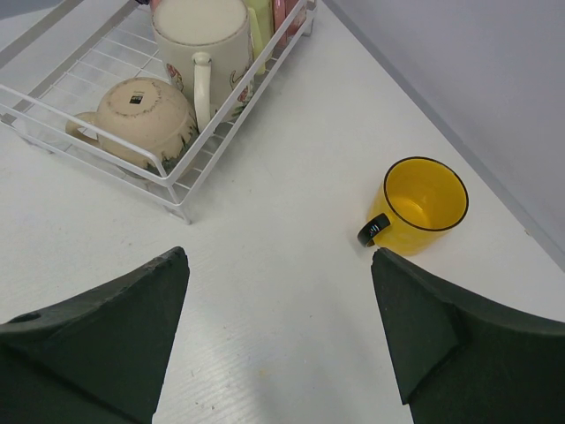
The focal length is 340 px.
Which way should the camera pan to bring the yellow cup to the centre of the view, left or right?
right
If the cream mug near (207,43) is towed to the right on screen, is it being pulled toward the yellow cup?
yes
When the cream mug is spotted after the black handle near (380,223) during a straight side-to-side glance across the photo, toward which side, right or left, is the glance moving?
left
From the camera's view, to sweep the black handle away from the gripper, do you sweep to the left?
no
